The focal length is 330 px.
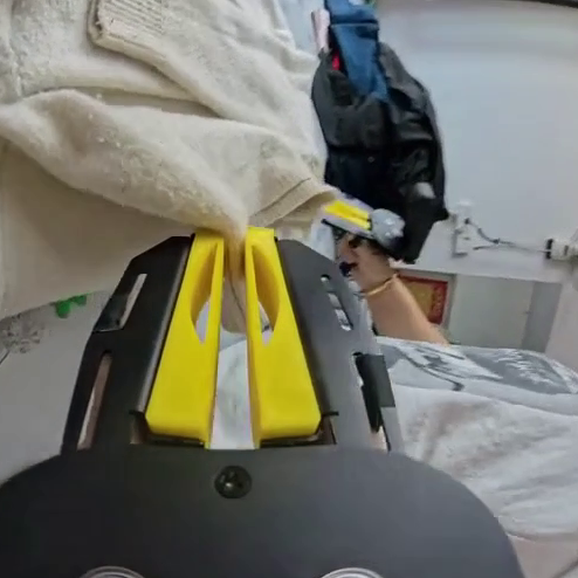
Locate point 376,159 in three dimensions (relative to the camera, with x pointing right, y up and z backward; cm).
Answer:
(25.4, 35.4, -86.4)

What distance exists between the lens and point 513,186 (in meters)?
1.668

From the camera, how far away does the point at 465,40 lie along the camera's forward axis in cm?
143.3

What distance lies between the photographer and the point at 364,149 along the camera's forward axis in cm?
83.8

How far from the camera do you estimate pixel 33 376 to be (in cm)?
17.1

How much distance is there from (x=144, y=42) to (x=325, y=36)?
73.3cm

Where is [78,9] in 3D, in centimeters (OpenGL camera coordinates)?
(-12.5, 16.6, -12.3)

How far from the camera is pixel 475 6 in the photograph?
1305 mm

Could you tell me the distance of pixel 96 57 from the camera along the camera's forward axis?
0.483ft

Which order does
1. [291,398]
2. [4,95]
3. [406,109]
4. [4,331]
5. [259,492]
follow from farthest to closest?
[406,109] → [4,331] → [4,95] → [291,398] → [259,492]

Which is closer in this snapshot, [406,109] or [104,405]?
[104,405]

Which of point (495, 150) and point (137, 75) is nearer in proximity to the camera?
point (137, 75)

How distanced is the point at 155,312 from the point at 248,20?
36.9 cm

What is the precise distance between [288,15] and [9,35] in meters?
0.565

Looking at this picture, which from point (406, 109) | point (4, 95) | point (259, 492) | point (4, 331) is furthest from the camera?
point (406, 109)

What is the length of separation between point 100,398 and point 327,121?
0.849m

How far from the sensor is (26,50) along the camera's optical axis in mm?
104

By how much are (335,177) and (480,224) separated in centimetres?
143.1

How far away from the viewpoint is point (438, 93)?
1.634m

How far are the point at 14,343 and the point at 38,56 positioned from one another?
0.172 meters

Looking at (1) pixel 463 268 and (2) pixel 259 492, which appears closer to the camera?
(2) pixel 259 492

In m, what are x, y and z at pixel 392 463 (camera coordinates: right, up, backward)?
(0.020, -0.034, -0.058)

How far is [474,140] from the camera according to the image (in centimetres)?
166.4
